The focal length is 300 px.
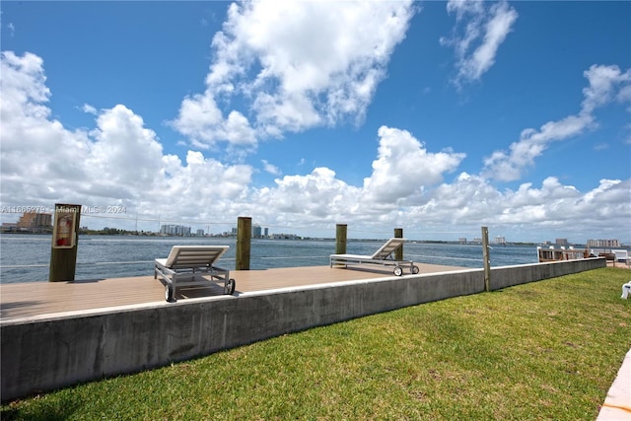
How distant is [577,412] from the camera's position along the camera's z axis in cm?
253

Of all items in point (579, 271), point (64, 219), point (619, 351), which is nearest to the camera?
point (619, 351)

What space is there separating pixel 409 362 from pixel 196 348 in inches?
91.9

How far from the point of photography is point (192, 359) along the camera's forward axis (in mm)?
3223

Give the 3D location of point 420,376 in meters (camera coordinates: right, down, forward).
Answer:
(1.07, 1.68, 3.07)

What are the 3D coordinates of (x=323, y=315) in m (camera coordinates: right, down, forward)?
(0.12, 1.51, 4.38)

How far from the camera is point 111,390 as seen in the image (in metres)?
2.59

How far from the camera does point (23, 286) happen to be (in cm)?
423

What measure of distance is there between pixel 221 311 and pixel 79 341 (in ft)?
4.19

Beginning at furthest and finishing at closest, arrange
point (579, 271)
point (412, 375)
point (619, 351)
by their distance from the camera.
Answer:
point (579, 271)
point (619, 351)
point (412, 375)

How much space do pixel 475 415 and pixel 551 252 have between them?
20.6 metres

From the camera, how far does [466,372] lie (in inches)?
126

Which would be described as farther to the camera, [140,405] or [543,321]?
[543,321]

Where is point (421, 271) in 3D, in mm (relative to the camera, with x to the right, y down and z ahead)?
(2782, 1605, 7949)

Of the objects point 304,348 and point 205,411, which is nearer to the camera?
point 205,411

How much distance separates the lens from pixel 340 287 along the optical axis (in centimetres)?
457

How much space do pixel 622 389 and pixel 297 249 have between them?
42.7 m

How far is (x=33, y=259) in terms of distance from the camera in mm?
14469

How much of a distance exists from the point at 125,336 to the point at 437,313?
15.1 feet

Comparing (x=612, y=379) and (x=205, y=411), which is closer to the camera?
(x=205, y=411)

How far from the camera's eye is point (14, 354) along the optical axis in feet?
7.80

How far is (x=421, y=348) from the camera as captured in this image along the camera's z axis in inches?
148

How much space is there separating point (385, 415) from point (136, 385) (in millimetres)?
2171
